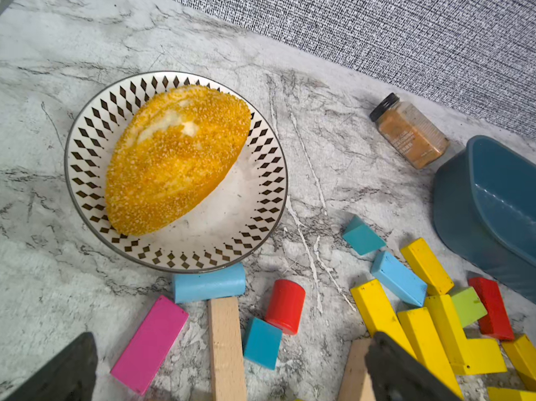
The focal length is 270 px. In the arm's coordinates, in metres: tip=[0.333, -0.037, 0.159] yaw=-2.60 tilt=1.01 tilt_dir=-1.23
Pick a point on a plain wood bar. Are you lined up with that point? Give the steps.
Plain wood bar: at (225, 351)
Going straight down, the gripper lands at: (174, 349)
Error right in the picture ≈ 0.039 m
Error up in the picture ≈ -0.001 m
Picture right, in the arm's axes = (cos(yaw), sin(yaw)) = (cos(-2.60), sin(-2.60)) = (-0.857, -0.516)
Picture up, in the arm's axes = (-sin(yaw), cos(yaw)) = (0.516, -0.857)
Move = error right × picture right + error up × picture up = 0.039 × (-0.857, -0.516) + (-0.001) × (0.516, -0.857) = (-0.034, -0.019) m
Goal = tip + move = (0.333, -0.037) + (-0.034, -0.019) = (0.299, -0.056) m
Length of the move = √((-0.034)² + (-0.019)²) = 0.039 m
Lined up (within 0.02 m)? 0.039 ≥ 0.02, so no
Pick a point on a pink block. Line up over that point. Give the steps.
Pink block: at (150, 343)
Going straight down, the gripper lands at: (174, 349)
Error right in the picture ≈ -0.020 m
Error up in the picture ≈ 0.004 m
Picture right, in the arm's axes = (cos(yaw), sin(yaw)) = (cos(-2.60), sin(-2.60)) = (-0.857, -0.516)
Picture up, in the arm's axes = (-sin(yaw), cos(yaw)) = (0.516, -0.857)
Move = error right × picture right + error up × picture up = -0.020 × (-0.857, -0.516) + 0.004 × (0.516, -0.857) = (0.019, 0.007) m
Goal = tip + move = (0.333, -0.037) + (0.019, 0.007) = (0.352, -0.030) m
Length of the move = √(0.019² + 0.007²) = 0.02025 m
Lined up to begin with (within 0.02 m)? 0.02025 ≥ 0.02, so no
